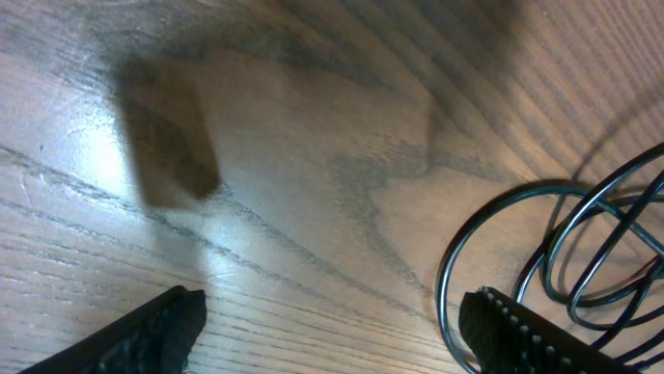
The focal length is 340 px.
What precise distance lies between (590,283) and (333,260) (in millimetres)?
174

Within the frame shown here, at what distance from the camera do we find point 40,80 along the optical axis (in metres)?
0.088

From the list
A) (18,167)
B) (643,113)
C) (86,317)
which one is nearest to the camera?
(18,167)

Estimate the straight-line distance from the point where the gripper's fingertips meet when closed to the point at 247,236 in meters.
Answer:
0.047

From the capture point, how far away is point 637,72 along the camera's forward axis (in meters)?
0.143

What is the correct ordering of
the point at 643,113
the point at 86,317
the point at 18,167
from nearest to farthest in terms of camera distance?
the point at 18,167 < the point at 86,317 < the point at 643,113

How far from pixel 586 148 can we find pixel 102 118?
0.192 m

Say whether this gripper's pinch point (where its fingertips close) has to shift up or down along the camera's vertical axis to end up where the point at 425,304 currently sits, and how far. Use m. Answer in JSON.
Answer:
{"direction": "down", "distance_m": 0.026}

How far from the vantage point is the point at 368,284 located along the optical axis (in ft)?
0.506

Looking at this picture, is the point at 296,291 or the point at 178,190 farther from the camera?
the point at 296,291

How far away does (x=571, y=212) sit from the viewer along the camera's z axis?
0.165 meters

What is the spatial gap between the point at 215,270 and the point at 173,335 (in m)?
0.045

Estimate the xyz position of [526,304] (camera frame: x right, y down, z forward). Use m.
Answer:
(0.114, 0.069, 0.198)

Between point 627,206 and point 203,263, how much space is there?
213 mm

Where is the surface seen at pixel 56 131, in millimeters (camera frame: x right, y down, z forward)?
(-78, -16, 94)

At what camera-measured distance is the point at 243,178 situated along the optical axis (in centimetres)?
11.5

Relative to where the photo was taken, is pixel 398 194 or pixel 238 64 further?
pixel 398 194

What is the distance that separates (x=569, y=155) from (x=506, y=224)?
0.137 feet

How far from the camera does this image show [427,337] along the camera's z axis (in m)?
0.185

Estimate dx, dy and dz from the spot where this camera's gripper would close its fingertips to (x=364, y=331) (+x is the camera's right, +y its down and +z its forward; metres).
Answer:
(0.016, 0.039, 0.074)

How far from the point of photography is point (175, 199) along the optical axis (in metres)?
0.112

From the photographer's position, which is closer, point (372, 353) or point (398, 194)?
point (398, 194)

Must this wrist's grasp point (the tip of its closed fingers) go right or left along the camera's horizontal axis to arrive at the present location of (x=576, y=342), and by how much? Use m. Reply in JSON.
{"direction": "right", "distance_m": 0.048}

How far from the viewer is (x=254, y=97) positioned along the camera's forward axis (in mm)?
105

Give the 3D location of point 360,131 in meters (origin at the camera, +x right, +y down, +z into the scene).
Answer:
(0.009, -0.020, 0.119)

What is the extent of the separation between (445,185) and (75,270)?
141 millimetres

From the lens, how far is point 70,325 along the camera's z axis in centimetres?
12.2
